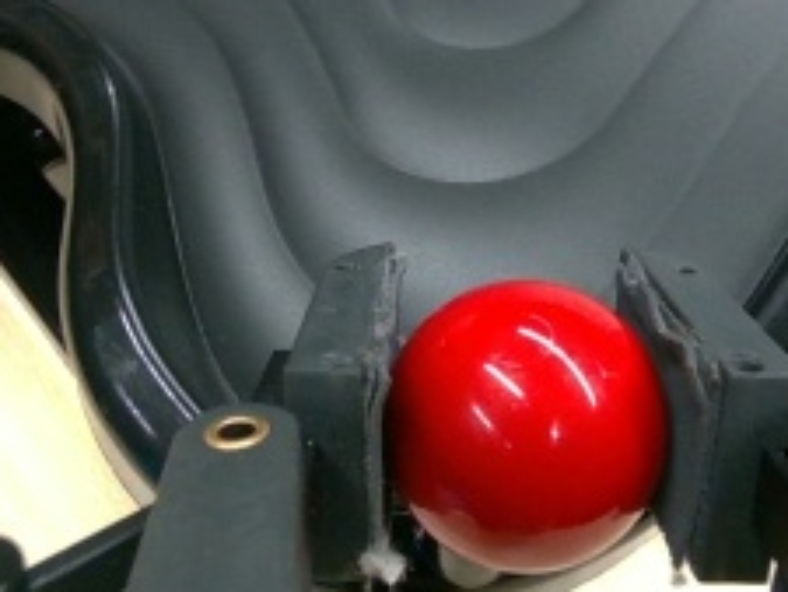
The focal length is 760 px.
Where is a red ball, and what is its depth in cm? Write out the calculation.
Location: (527, 425)
Opposite edges: (505, 281), (544, 572)
Size in pixels = √((544 − 505)² + (572 − 281)²) = 294 px
Physical size ≈ 3.2 cm
Depth = focal length × physical size ÷ size in pixels = 760 × 3.2 ÷ 294 = 8.3 cm
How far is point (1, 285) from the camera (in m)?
0.245
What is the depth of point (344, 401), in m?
0.074
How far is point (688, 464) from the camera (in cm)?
7.9
